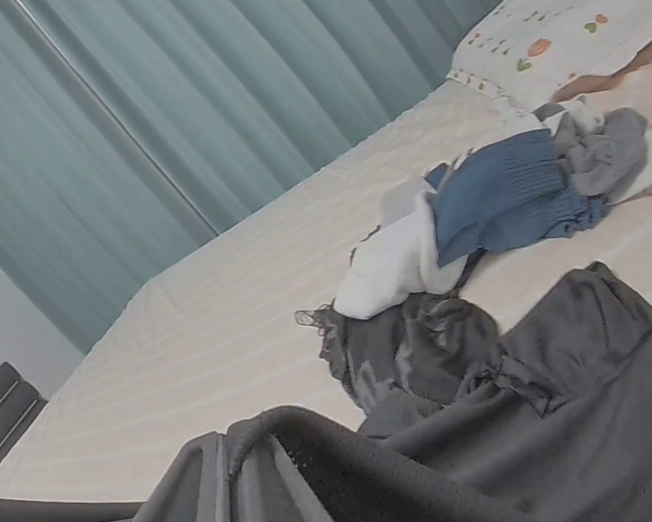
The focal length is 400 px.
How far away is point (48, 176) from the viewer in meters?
1.841

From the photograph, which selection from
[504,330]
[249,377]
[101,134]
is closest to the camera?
[504,330]

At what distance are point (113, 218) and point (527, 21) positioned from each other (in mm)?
1999

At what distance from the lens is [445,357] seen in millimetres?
393

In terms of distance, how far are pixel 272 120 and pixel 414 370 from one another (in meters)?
1.458

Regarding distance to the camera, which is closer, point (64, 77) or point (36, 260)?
point (64, 77)

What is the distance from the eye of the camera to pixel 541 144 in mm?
435

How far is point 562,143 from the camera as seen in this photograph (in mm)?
457

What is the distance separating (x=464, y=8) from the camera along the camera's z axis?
137.2 cm

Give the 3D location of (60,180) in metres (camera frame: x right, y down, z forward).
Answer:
(-1.428, -0.432, 1.852)

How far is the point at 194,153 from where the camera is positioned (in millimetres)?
1741

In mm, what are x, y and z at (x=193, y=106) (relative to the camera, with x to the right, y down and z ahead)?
(-561, -677, 1622)

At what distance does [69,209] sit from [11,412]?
4.562 ft

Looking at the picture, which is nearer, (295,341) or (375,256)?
(375,256)

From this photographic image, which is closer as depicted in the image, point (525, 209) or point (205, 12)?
point (525, 209)

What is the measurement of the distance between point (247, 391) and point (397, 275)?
299 millimetres

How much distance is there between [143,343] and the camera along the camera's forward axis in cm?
108.4

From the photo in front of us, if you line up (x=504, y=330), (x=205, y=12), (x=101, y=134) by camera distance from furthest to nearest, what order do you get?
1. (x=101, y=134)
2. (x=205, y=12)
3. (x=504, y=330)

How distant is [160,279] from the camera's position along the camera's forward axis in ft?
5.244

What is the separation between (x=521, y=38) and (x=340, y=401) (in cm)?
78.2

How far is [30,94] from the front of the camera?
1.584 metres

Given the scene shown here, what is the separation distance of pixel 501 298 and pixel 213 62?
150.7 cm

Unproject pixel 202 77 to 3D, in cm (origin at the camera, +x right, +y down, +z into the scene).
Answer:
(-49.7, -77.7, 154.9)
